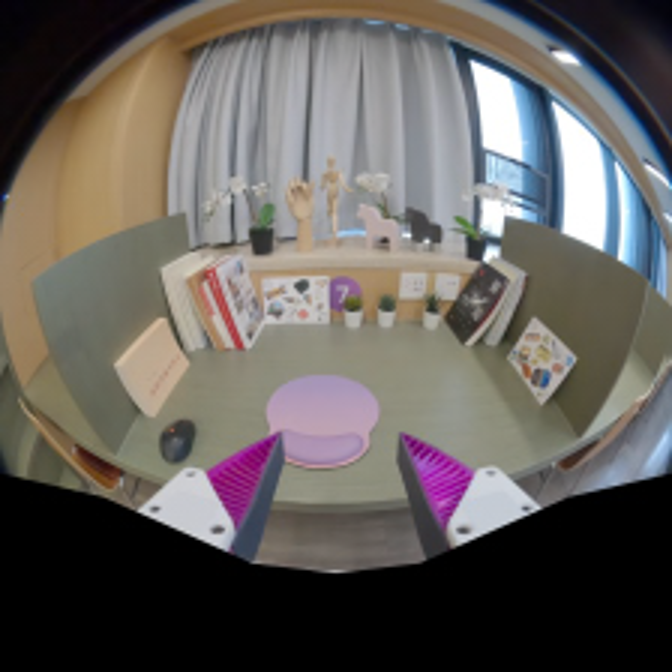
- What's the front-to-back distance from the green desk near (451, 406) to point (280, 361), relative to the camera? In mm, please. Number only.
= 156
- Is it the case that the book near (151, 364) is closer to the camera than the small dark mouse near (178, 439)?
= No.
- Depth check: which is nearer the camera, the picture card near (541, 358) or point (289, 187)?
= picture card near (541, 358)
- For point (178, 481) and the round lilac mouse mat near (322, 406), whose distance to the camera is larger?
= round lilac mouse mat near (322, 406)
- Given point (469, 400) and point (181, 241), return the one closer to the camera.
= point (469, 400)
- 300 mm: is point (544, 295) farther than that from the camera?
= Yes.
